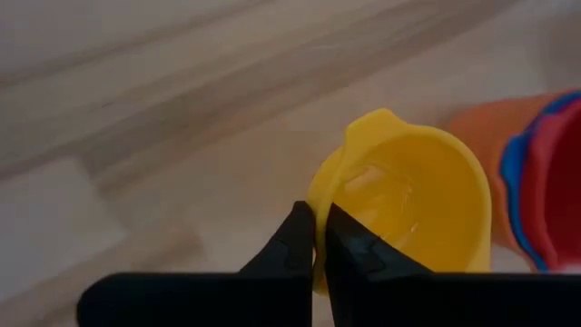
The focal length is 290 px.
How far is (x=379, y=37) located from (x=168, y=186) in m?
0.13

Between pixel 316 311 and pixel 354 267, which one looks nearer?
pixel 354 267

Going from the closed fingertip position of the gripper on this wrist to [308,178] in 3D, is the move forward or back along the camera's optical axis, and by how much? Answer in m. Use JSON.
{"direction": "forward", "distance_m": 0.044}

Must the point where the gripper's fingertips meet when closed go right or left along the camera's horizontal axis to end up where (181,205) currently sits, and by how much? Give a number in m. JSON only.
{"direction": "left", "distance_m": 0.062}

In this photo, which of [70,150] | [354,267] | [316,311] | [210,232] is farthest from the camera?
[316,311]

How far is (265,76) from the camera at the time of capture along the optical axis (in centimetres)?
13.9

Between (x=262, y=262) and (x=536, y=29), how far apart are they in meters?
0.24

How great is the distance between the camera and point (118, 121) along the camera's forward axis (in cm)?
12.2

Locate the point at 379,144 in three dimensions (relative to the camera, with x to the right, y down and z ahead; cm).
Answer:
(2.8, -0.7, 9.6)

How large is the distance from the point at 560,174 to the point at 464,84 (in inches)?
3.13

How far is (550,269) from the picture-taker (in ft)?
0.40

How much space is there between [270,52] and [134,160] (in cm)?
7.8

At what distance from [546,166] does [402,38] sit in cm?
9.2

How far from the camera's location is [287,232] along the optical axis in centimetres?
7.7

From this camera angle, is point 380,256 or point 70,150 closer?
point 380,256

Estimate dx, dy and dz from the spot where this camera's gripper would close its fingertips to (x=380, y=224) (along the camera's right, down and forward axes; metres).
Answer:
(0.028, 0.006, 0.018)

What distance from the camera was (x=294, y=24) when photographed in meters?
0.14

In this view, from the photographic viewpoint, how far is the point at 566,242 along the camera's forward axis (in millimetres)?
123

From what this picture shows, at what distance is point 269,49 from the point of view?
13.7 centimetres

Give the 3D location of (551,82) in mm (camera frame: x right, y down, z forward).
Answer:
(181, -59, 203)

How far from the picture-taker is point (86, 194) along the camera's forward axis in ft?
0.40

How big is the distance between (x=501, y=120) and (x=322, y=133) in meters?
0.08

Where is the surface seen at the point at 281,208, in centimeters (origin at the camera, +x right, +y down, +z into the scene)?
(-0.5, 2.2, 15.2)

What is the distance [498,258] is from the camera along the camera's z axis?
21.3 cm

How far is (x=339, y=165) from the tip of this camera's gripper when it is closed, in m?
0.03

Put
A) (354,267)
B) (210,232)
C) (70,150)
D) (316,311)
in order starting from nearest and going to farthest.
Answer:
(354,267)
(70,150)
(210,232)
(316,311)
